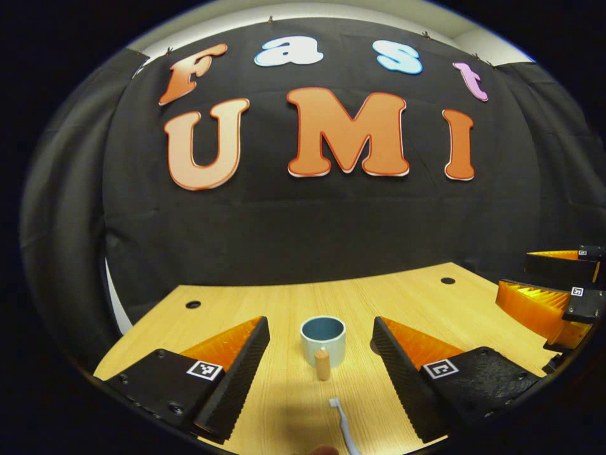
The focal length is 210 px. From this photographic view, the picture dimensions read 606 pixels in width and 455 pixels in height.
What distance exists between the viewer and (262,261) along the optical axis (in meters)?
0.657

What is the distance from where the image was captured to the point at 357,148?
1.747 ft

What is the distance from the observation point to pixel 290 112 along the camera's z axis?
496 millimetres

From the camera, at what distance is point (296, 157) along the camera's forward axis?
1.781 feet

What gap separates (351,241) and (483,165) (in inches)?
26.66

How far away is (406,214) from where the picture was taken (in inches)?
23.93

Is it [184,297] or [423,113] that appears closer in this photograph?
[423,113]

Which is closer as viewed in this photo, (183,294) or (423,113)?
(423,113)

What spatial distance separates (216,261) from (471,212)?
3.339 feet

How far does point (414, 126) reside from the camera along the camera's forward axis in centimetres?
50.2

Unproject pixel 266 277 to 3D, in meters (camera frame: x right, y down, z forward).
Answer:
(-0.129, 0.196, 0.679)

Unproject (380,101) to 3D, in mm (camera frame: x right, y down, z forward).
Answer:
(228, -447, 476)

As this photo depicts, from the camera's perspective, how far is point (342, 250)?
651mm

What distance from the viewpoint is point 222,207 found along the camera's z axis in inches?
23.13

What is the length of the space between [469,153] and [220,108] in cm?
88.3

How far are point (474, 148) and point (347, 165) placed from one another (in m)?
0.554

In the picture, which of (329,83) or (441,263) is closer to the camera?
(329,83)

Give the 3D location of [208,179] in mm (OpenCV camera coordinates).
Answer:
(-290, -167, 554)

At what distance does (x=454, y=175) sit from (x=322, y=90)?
1.819 ft

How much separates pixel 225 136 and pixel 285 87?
0.814ft

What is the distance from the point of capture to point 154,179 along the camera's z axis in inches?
21.59
